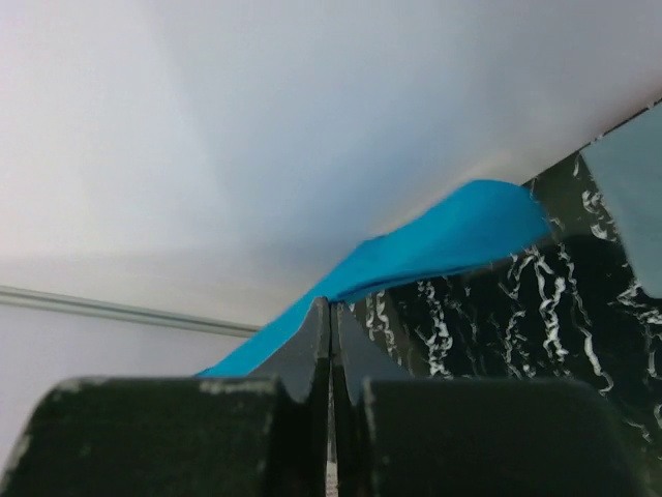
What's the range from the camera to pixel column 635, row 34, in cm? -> About 45cm.
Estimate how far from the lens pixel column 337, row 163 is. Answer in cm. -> About 59cm from the camera.
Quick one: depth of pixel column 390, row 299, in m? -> The depth is 0.87m.
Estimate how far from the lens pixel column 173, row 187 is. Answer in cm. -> It's 61cm away.
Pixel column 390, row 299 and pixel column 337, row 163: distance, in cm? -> It's about 38cm.
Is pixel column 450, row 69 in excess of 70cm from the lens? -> no
